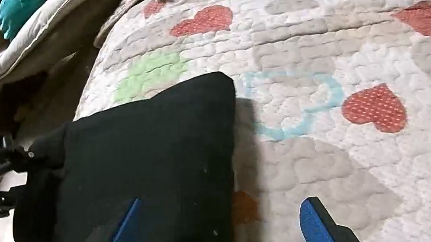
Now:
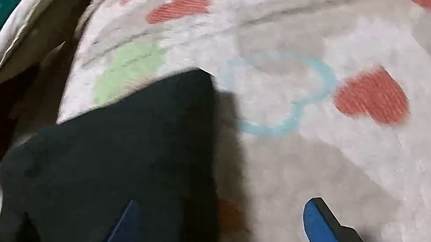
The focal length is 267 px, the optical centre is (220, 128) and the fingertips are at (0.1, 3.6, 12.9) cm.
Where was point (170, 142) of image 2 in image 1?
[191, 139]
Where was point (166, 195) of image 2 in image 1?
[182, 188]
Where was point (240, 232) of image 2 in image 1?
[256, 221]
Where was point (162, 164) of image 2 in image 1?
[182, 160]
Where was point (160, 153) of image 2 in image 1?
[180, 149]
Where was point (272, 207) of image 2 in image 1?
[285, 200]
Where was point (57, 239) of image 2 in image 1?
[73, 230]
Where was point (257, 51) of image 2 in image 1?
[273, 66]
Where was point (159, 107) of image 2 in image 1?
[183, 106]
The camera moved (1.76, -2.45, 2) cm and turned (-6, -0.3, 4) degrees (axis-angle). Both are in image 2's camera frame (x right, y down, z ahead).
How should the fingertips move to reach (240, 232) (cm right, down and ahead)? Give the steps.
Match in image 1: (256, 221)
Lens distortion: small
With the camera's turn undone = (256, 221) rotated by (6, 0.3, -4) degrees = (262, 188)
Shift in y = 188 − 232 = -44 px
Pixels from centre = 188 − 128 = 60 px
Depth = (focal length × move down − pixels from centre × move ahead) / shift = (267 × (-2.45) − 60 × 2) / (-44) = (-654.15 − 120) / (-44) = -774.15 / (-44) = 17.6 cm
Right of the camera ≈ 1.4 cm
Down from the camera ≈ 7.2 cm
From the fingertips = (right, down, depth) − fingertips = (1.4, 7.2, 17.6) − (0.1, 3.6, 12.9) = (1.3, 3.6, 4.7) cm
Between the fingers? no
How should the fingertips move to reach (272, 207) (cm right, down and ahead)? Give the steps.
Match in image 1: (285, 200)
Lens distortion: small
With the camera's turn undone = (285, 200) rotated by (6, 0.3, -4) degrees = (289, 166)
Shift in y = 166 − 207 = -41 px
Pixels from centre = 166 − 128 = 38 px
Depth = (focal length × move down − pixels from centre × move ahead) / shift = (267 × (-2.45) − 38 × 2) / (-41) = (-654.15 − 76) / (-41) = -730.15 / (-41) = 17.8 cm
Right of the camera ≈ 3.6 cm
Down from the camera ≈ 5.5 cm
From the fingertips = (right, down, depth) − fingertips = (3.6, 5.5, 17.8) − (0.1, 3.6, 12.9) = (3.5, 1.9, 4.9) cm
Between the fingers? no
